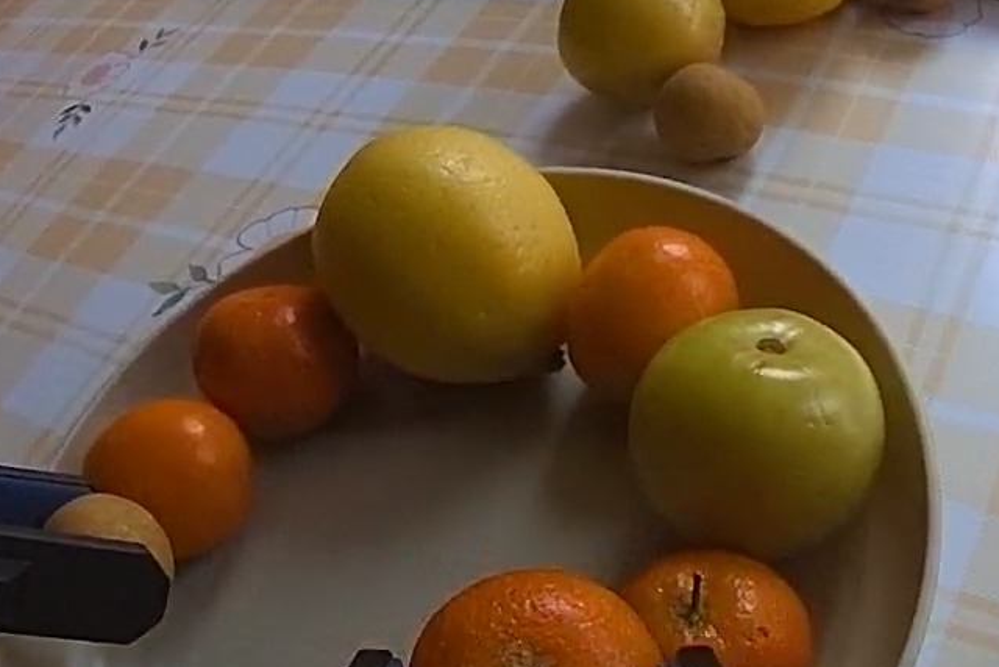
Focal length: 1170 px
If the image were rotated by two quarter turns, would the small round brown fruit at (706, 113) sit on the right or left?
left

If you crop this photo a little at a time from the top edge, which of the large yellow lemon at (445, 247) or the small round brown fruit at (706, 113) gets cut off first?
the small round brown fruit

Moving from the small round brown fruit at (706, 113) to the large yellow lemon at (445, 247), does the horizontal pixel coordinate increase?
no

